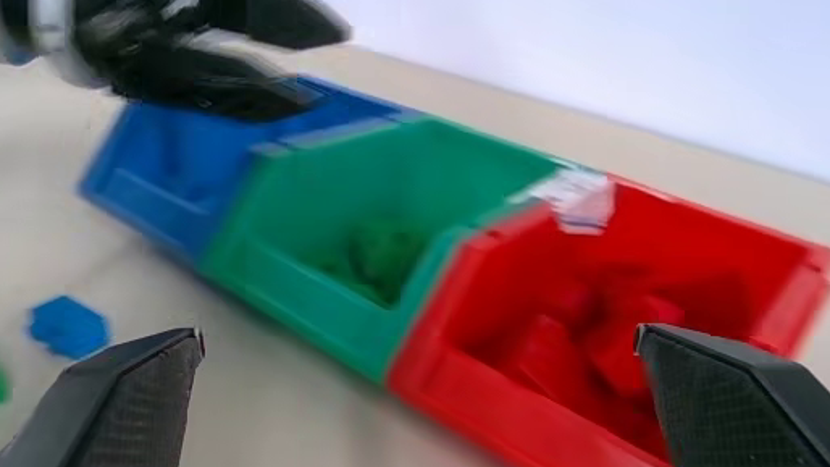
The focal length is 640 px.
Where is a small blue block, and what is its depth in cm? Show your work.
Location: (68, 327)
Endpoints: (55, 352), (81, 306)
Span in pixels = sqrt((81 - 55)^2 + (352 - 306)^2) = 53 px
Actual span ≈ 2.3 cm
Distance from the camera = focal length * actual span / span in pixels = 640 * 2.3 / 53 = 27.8 cm
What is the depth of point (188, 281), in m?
0.345
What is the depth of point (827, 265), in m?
0.266
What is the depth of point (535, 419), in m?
0.226
